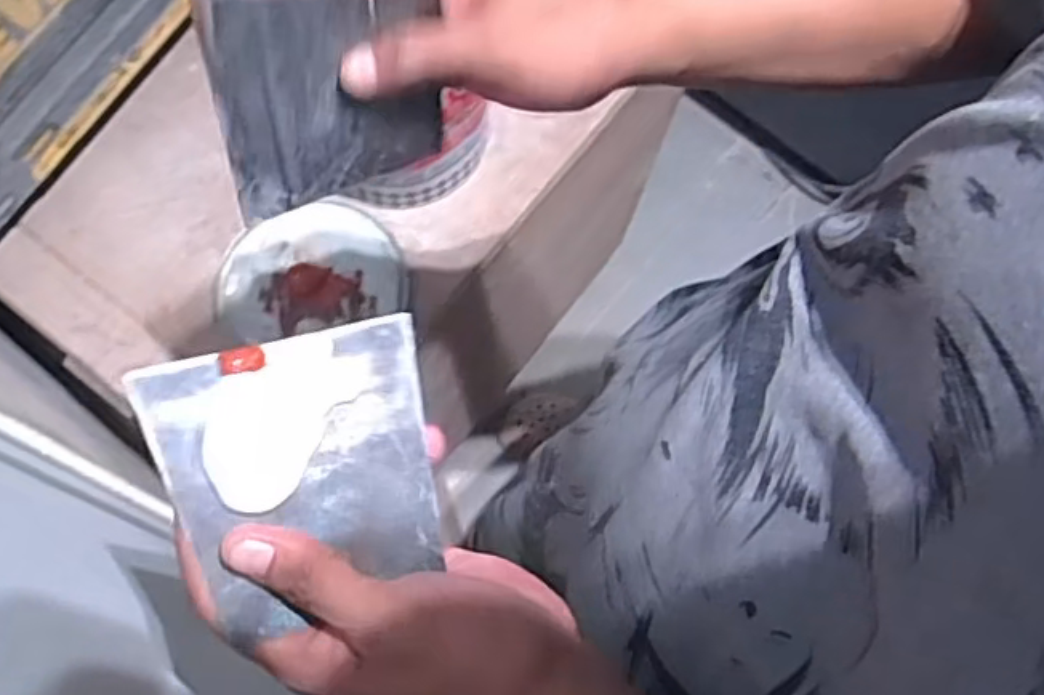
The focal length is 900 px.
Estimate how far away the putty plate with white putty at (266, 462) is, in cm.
31.9
